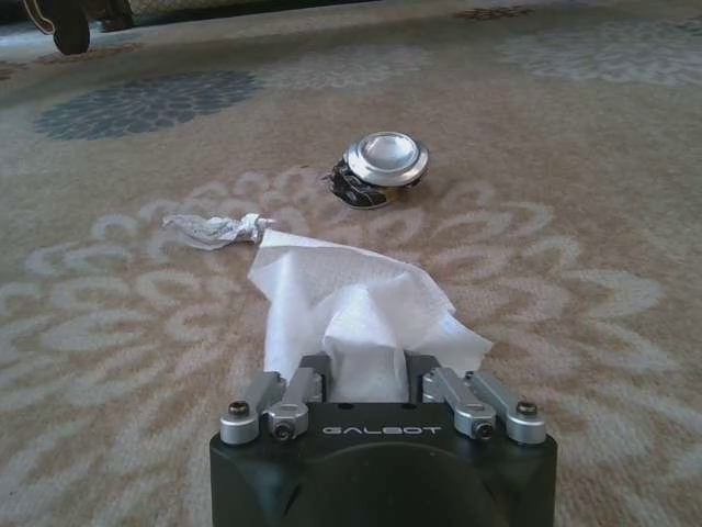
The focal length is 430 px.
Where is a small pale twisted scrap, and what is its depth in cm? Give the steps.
Location: (215, 226)
Endpoints: (218, 218), (218, 249)
Size in pixels = 249 − 218 = 31 px
Actual size ≈ 2.4 cm
Depth = focal length × actual size ÷ size in pixels = 430 × 2.4 ÷ 31 = 33.3 cm
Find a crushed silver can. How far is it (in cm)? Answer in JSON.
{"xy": [378, 169], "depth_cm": 33.7}
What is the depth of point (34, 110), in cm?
74.5
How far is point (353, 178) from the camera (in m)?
0.341
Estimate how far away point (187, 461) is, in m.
0.189
